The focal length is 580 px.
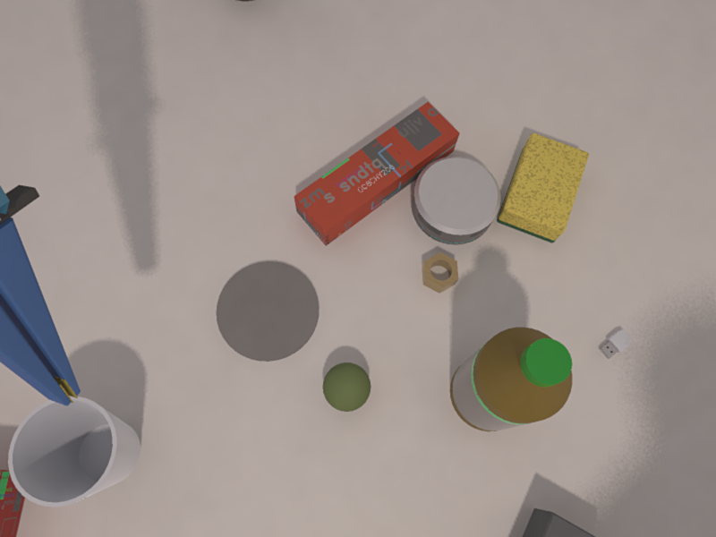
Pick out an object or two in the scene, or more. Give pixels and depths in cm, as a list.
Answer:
- USB stick (616, 344): 54.5 cm
- nut (444, 263): 56.5 cm
- ball (346, 387): 49.2 cm
- sponge (543, 188): 56.9 cm

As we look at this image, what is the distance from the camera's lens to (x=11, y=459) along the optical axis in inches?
16.67

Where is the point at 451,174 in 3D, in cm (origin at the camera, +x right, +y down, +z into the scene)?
(9.2, -9.3, 56.9)

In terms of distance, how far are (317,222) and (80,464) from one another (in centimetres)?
29.9

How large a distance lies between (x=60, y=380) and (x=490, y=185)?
40.8 cm

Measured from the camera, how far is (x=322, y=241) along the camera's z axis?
22.65 inches

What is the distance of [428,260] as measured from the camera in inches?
21.98

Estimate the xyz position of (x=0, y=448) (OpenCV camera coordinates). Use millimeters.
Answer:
(-315, 159, 509)

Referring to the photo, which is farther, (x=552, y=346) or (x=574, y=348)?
(x=574, y=348)

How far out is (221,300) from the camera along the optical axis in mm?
554

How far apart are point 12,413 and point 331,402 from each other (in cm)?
28.8

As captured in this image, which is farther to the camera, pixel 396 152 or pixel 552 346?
pixel 396 152

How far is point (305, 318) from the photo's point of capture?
0.550 m

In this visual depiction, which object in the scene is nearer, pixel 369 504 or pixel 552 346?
pixel 552 346

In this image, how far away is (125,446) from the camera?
0.457 meters

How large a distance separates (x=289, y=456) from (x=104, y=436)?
0.165 metres

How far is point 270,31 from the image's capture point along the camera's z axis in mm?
662

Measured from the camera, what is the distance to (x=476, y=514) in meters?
0.502
